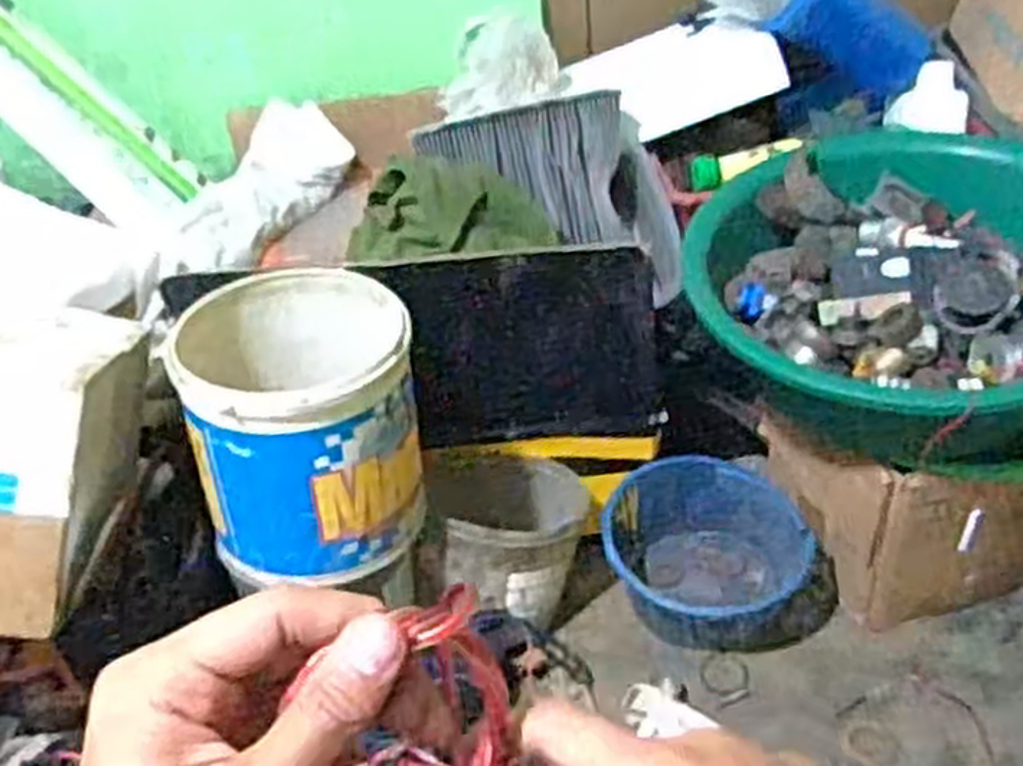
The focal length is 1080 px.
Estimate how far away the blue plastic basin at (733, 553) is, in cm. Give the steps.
Endpoints: (604, 555), (829, 557)
Physical size ~ 21.0 cm
Size in the image = sqrt((829 - 604)**2 + (557 - 555)**2) = 225 px
Distance from the camera = focal length * physical size / size in the image = 1080 * 21.0 / 225 = 100.8 cm
